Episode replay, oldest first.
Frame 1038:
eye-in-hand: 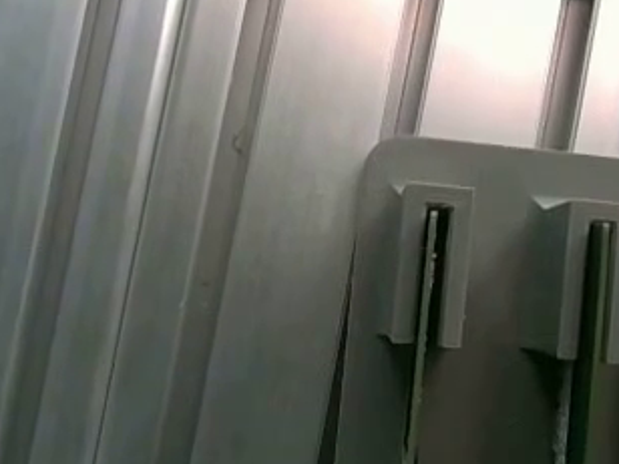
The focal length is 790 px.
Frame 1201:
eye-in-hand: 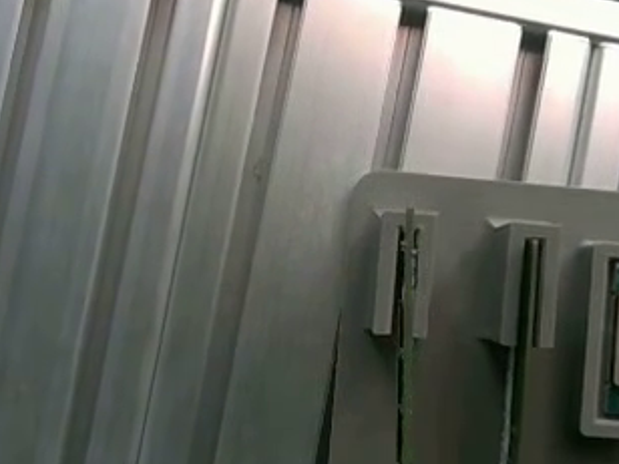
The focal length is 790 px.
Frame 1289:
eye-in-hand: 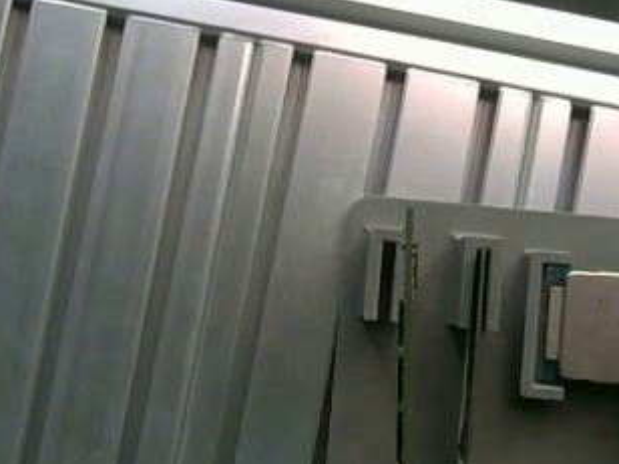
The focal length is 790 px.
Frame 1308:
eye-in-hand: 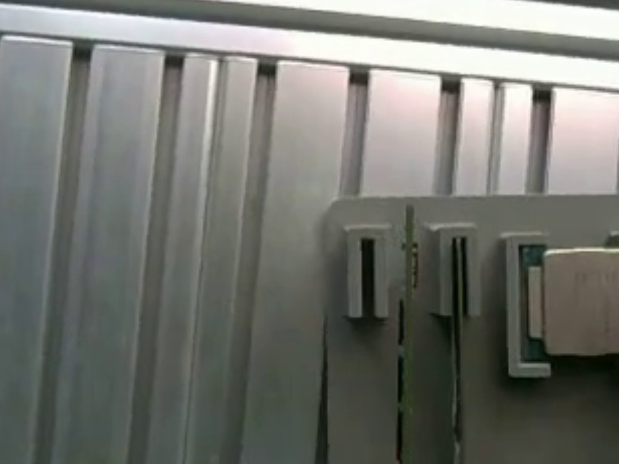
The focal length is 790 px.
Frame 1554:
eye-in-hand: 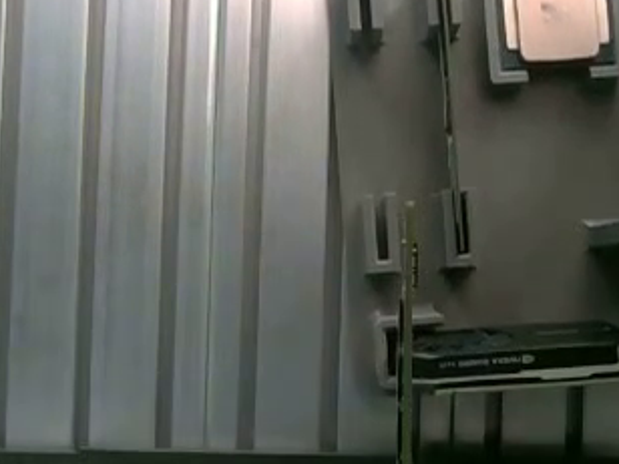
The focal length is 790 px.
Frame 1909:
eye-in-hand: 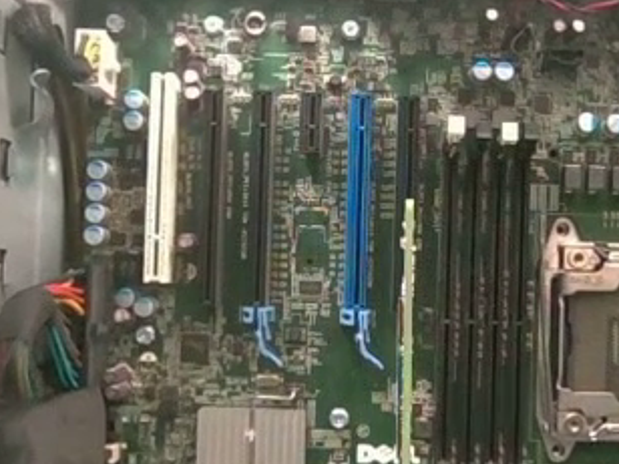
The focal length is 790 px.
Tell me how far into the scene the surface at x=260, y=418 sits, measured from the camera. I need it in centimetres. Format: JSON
{"result_cm": 32.8}
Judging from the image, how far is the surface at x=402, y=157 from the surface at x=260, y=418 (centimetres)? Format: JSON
{"result_cm": 12.4}
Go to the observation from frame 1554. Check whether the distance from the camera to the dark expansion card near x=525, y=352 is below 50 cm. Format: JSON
{"result": true}
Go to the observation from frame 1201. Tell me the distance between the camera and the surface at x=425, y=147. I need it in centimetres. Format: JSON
{"result_cm": 25.3}
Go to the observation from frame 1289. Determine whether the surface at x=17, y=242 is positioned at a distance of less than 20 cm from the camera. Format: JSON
{"result": false}
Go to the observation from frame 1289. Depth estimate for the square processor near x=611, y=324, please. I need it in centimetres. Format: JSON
{"result_cm": 30.3}
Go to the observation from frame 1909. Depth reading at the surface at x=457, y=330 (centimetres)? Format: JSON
{"result_cm": 33.0}
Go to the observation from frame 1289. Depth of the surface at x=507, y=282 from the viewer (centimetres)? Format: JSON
{"result_cm": 31.7}
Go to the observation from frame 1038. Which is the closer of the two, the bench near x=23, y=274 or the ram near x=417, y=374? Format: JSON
{"result": "ram"}
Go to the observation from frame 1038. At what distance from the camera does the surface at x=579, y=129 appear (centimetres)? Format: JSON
{"result_cm": 20.0}
